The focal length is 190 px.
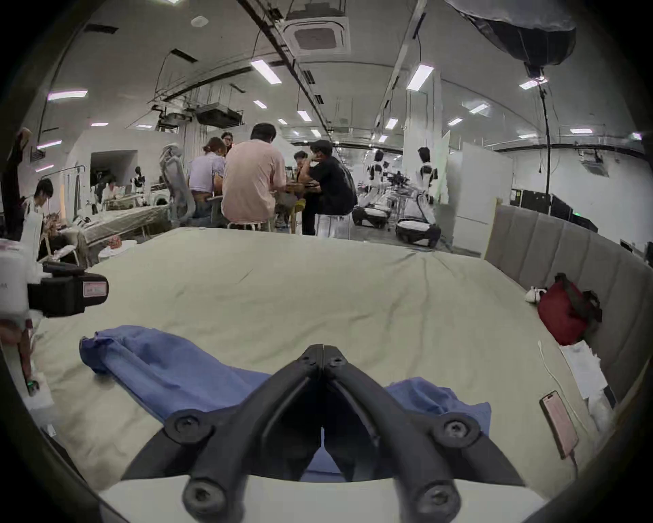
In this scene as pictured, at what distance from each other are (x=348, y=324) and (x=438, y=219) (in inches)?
144.04

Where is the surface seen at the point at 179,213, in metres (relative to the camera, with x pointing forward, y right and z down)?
(1.389, -1.337, -0.439)

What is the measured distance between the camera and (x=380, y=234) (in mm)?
3265

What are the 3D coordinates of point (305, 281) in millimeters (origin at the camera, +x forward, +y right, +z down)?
(558, -62, 57)

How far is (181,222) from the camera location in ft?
4.684

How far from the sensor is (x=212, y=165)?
4.731 feet

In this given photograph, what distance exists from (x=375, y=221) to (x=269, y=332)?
11.720 feet

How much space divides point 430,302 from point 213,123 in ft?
25.585

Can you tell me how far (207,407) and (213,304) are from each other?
0.885ft

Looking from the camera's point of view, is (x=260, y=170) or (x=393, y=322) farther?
(x=260, y=170)

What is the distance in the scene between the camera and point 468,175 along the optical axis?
2.257m

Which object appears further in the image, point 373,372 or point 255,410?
point 373,372

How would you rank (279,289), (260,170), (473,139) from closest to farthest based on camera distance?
(279,289)
(260,170)
(473,139)

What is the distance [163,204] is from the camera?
196.4cm

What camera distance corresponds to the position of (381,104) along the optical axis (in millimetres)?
5625

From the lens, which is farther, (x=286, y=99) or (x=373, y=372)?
(x=286, y=99)

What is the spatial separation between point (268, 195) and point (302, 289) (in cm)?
111.2

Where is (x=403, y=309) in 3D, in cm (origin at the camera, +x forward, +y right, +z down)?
(45.3, 19.3, 12.0)

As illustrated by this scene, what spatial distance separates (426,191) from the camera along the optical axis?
100.72 inches

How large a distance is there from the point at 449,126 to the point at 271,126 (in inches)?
297.02

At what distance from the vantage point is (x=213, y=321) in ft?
1.152

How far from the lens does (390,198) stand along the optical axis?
154.65 inches

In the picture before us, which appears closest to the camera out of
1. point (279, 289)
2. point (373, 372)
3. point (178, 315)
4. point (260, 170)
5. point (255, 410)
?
point (255, 410)
